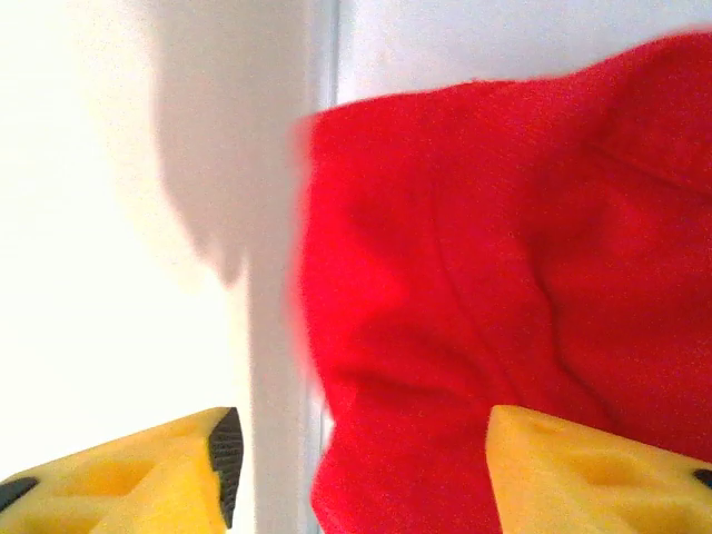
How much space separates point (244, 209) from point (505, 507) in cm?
15.7

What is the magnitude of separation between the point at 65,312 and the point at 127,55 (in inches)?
3.68

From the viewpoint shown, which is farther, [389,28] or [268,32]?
[268,32]

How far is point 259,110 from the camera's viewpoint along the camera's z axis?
17.8 cm

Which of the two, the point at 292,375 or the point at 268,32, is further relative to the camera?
the point at 292,375

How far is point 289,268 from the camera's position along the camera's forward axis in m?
0.193

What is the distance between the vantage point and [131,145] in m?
0.159

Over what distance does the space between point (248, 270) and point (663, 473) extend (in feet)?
0.584

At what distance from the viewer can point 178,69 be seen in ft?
0.543

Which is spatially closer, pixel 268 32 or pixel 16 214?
pixel 16 214

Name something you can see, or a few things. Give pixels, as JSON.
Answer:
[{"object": "metal rail", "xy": [324, 100]}]

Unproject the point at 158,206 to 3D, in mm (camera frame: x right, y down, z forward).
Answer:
(-78, -24, 172)

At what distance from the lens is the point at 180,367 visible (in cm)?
19.6

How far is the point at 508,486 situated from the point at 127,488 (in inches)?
2.67

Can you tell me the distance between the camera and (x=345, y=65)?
147 millimetres

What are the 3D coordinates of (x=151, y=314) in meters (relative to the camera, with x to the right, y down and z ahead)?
(-0.084, 0.020, 0.180)

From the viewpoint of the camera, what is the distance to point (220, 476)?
83 millimetres

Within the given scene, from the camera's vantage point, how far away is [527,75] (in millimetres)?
112
